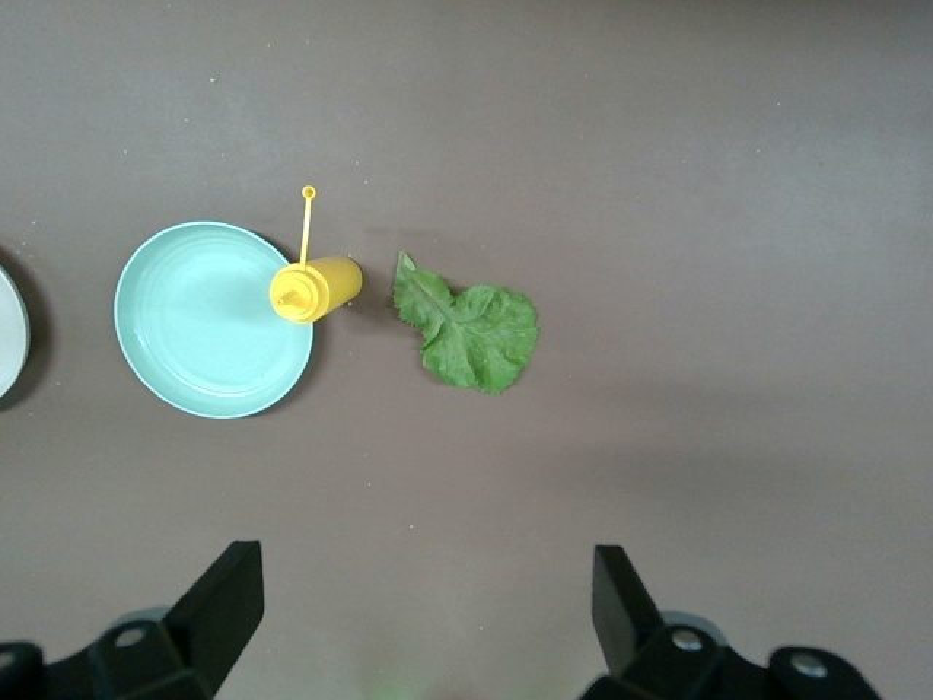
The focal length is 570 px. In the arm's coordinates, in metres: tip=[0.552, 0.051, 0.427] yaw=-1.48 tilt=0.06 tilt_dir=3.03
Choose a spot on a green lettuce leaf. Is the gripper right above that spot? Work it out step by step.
Green lettuce leaf: pixel (481, 331)
Going straight down, the gripper lands at: (460, 339)
Error right in the image ≈ 0.022 m
Error up in the image ≈ 0.008 m
Image right, in the arm's axes = (cos(yaw), sin(yaw)) = (cos(-1.48), sin(-1.48)) = (0.091, -0.996)
Image up, in the arm's axes = (-sin(yaw), cos(yaw)) = (0.996, 0.091)
Move = error right * image right + error up * image up = 0.022 * (0.091, -0.996) + 0.008 * (0.996, 0.091) = (0.010, -0.021) m
New position = tip + move = (0.552, 0.051) + (0.010, -0.021) = (0.562, 0.030) m
Distance to move = sqrt(0.010^2 + (-0.021)^2) = 0.023 m
Lined up (within 0.02 m)? 0.023 >= 0.02, so no
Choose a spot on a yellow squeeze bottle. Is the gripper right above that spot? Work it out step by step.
Yellow squeeze bottle: pixel (306, 290)
Going straight down, the gripper lands at: (460, 339)
Error right in the image ≈ -0.112 m
Error up in the image ≈ 0.061 m
Image right, in the arm's axes = (cos(yaw), sin(yaw)) = (cos(-1.48), sin(-1.48)) = (0.091, -0.996)
Image up, in the arm's axes = (-sin(yaw), cos(yaw)) = (0.996, 0.091)
Move = error right * image right + error up * image up = -0.112 * (0.091, -0.996) + 0.061 * (0.996, 0.091) = (0.051, 0.117) m
New position = tip + move = (0.552, 0.051) + (0.051, 0.117) = (0.603, 0.168) m
Distance to move = sqrt(0.051^2 + 0.117^2) = 0.128 m
Lined up (within 0.02 m)? 0.128 >= 0.02, so no
